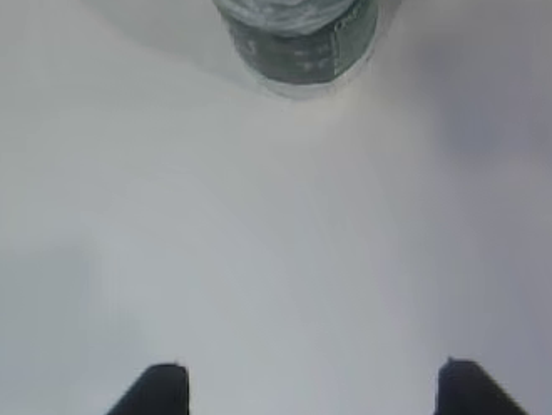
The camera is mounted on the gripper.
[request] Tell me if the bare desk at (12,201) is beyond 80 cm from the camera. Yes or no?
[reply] No
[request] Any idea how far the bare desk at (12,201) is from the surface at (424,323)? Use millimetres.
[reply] About 181 mm
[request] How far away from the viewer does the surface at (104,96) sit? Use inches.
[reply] About 14.1 in
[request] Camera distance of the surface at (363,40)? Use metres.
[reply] About 0.307 m
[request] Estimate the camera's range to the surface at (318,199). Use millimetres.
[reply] About 338 mm
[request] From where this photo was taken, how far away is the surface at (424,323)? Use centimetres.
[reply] About 32.3 cm
